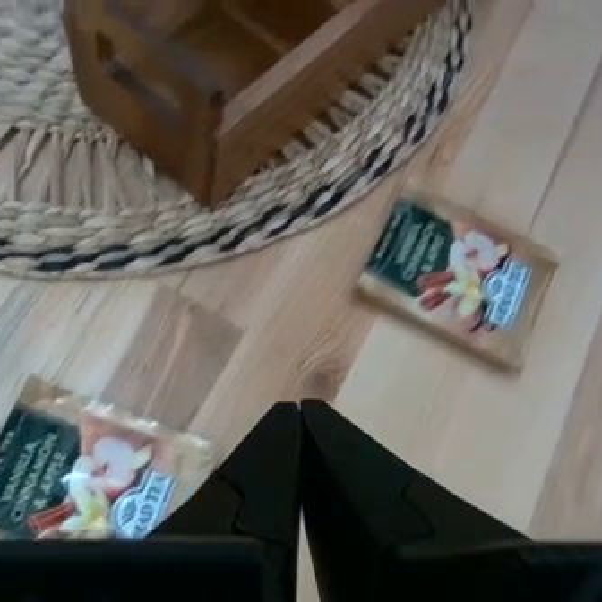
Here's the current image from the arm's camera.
The breadth of the cream apple sachet near (457, 275) is about 7 cm.
The z-distance from the camera to the cream apple sachet near (457, 275) is 25 cm.
